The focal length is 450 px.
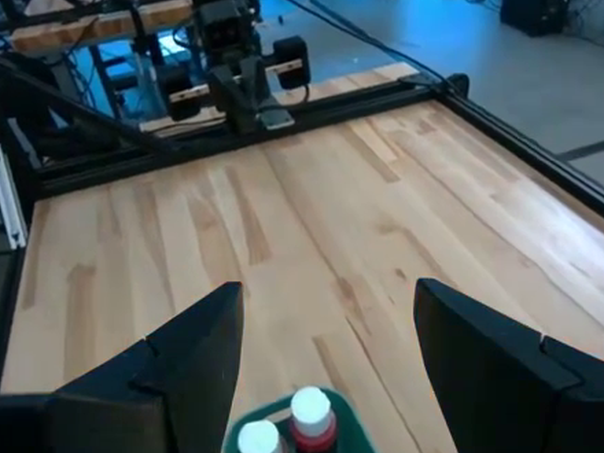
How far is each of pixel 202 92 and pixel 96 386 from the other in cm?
54.0

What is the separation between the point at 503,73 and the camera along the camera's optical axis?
2.851 meters

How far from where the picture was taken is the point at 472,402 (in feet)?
0.261

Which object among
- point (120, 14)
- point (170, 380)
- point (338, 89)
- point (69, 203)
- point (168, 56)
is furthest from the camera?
point (168, 56)

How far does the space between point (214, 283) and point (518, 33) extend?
3622 mm

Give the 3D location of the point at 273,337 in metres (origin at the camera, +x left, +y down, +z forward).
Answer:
(0.030, 0.117, 0.473)

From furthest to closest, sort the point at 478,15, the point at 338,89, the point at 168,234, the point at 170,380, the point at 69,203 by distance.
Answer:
the point at 478,15 → the point at 338,89 → the point at 69,203 → the point at 168,234 → the point at 170,380

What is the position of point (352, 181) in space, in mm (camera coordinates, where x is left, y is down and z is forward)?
(-74, -67, 671)

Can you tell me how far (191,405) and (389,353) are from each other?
0.403 m

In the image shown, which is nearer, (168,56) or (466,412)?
(466,412)

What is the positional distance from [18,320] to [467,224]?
22.04 inches

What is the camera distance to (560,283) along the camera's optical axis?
1.621 feet

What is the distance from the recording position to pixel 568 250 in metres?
0.530

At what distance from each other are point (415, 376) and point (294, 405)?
164 mm

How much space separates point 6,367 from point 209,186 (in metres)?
0.353

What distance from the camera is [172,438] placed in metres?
0.062

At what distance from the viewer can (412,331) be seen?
464 mm

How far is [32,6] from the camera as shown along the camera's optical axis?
171.3 cm

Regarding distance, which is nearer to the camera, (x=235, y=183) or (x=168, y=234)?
(x=168, y=234)

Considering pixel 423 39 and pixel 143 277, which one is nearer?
pixel 143 277

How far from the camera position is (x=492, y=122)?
0.738 m

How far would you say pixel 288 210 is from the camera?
0.631m

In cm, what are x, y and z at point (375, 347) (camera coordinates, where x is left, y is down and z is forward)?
(-7.4, 12.3, 45.3)
